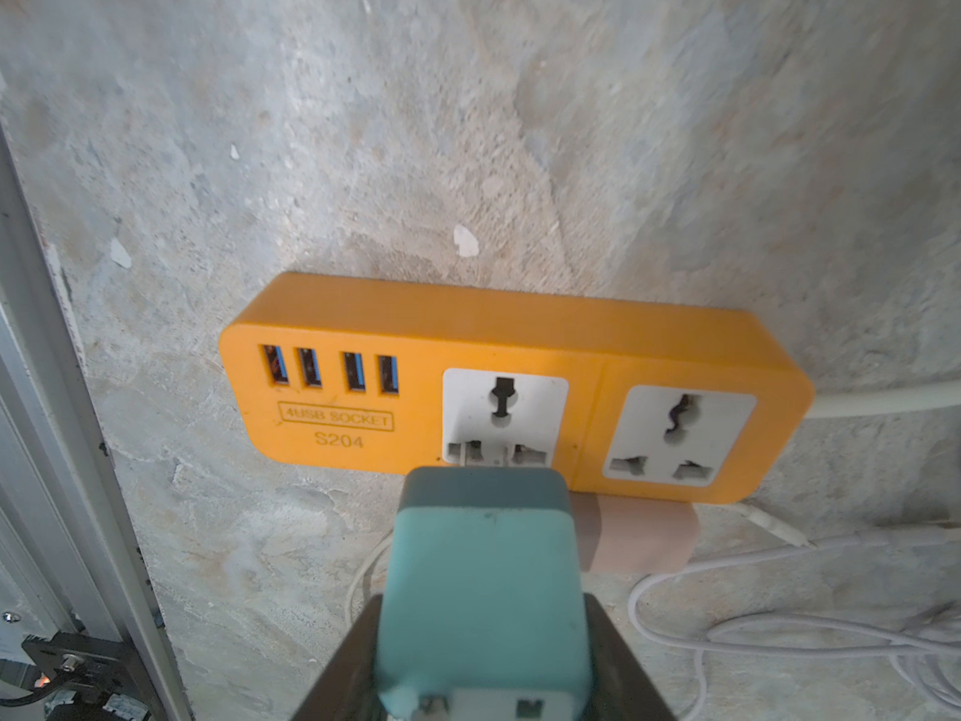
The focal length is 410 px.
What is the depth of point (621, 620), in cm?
23.1
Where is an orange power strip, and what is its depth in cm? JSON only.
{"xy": [385, 376], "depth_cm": 11.4}
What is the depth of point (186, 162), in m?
0.114
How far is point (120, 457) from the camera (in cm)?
18.2
